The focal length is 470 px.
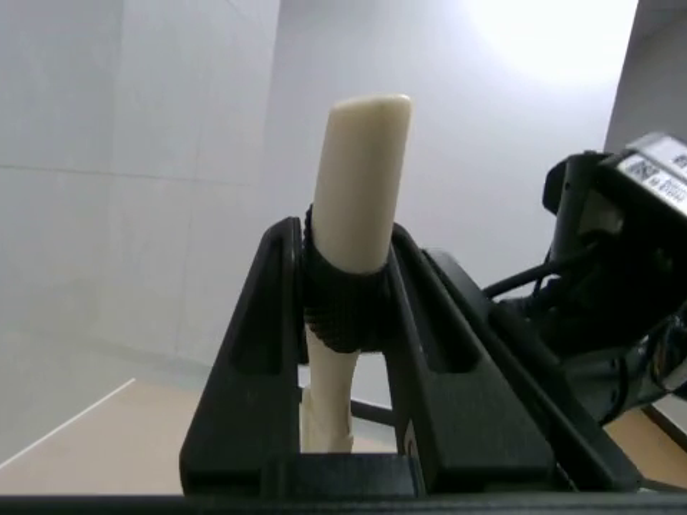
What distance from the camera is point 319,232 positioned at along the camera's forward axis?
94mm

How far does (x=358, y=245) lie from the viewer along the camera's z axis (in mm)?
92

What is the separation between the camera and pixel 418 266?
10.1 cm

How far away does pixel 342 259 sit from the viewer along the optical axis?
0.094 m

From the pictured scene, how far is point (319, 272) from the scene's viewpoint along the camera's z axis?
0.097 metres
